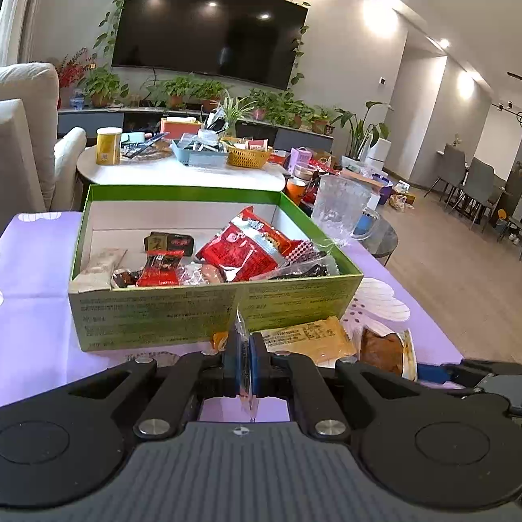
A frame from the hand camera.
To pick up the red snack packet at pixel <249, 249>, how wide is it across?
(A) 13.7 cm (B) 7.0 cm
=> B
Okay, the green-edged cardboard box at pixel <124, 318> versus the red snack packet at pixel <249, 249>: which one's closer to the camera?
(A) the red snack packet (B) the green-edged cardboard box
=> B
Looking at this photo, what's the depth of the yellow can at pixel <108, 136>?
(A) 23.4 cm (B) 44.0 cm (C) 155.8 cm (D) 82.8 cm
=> D
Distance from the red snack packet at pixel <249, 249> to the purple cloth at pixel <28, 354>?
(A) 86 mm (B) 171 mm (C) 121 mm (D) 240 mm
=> D
